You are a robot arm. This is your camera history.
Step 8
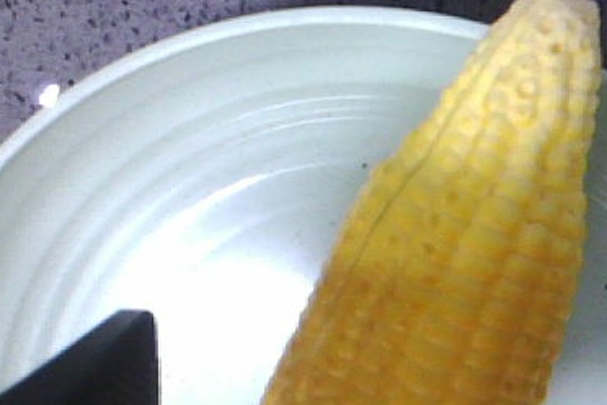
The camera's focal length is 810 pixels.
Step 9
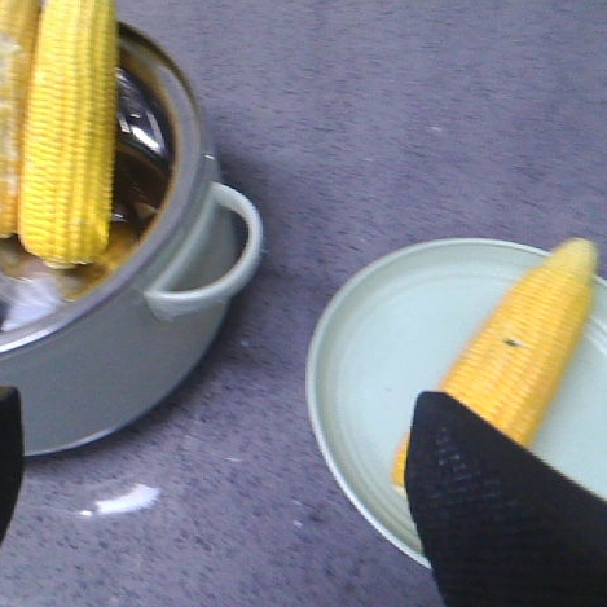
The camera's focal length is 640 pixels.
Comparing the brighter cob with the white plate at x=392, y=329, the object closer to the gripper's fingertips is the brighter cob.
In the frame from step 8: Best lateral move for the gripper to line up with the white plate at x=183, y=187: left.
